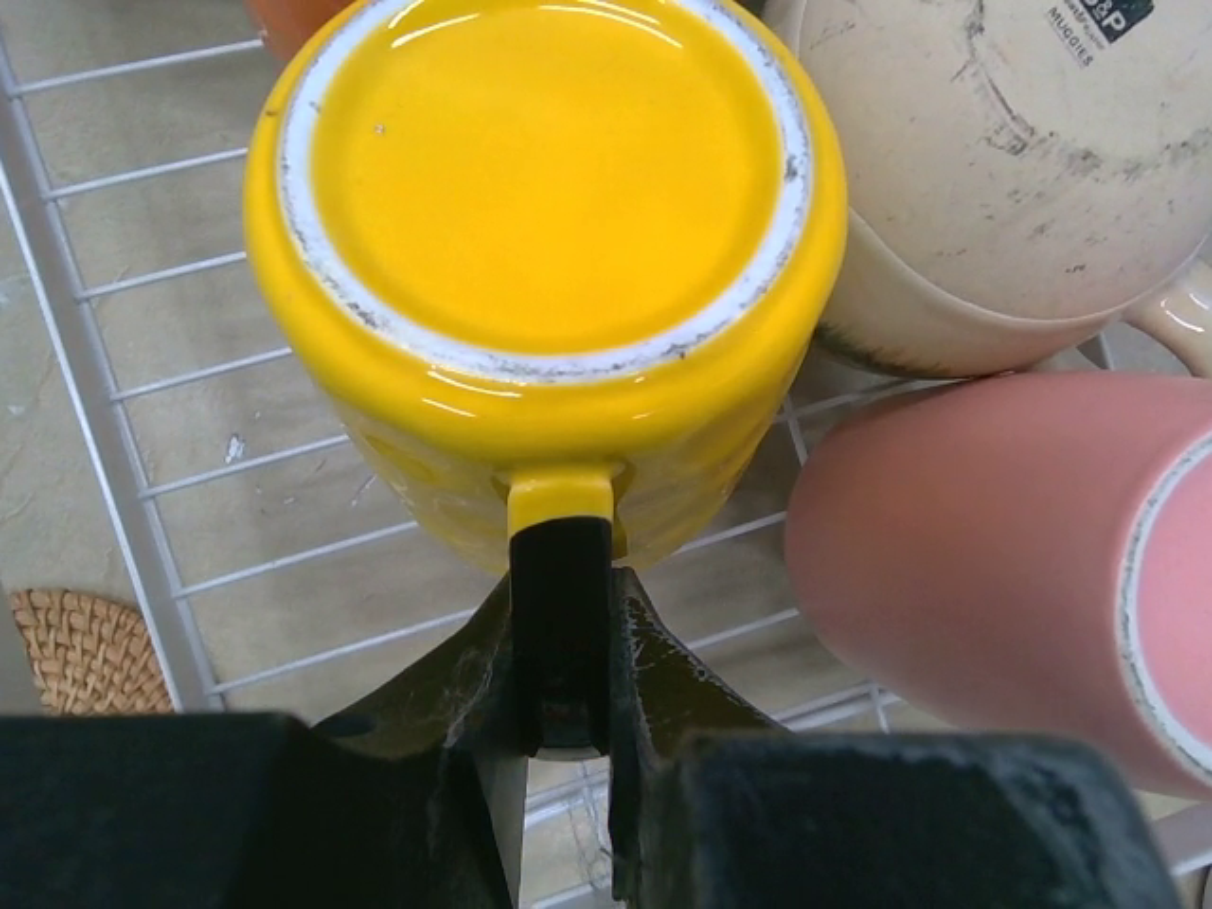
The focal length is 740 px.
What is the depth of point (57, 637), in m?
0.215
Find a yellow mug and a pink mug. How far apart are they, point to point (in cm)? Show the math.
Yellow mug: pixel (544, 228), depth ≈ 9.4 cm
Pink mug: pixel (998, 538), depth ≈ 12.4 cm
Offset in the image plane ≈ 8.6 cm
Depth offset = 12.4 - 9.4 = 3.0 cm
Straight-line distance = sqrt(offset in the image plane^2 + depth offset^2) = sqrt(8.6^2 + 3.0^2) = 9.1 cm
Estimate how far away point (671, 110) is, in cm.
9.9
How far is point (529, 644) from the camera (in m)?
0.100
